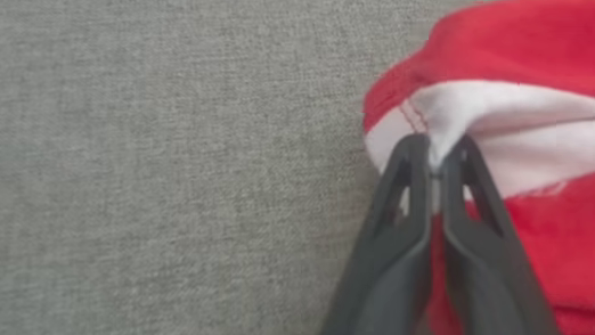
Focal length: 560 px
From the viewpoint of this photo, the tabletop located at (x=1, y=73) is 6.5 in away.
The distance between the camera and the spot at (x=478, y=264) comes out to 2.8 in.
Between the spot at (x=154, y=81) and the spot at (x=383, y=294), the one closer to the camera is the spot at (x=383, y=294).
The depth of the spot at (x=341, y=95) is 6.3 in.
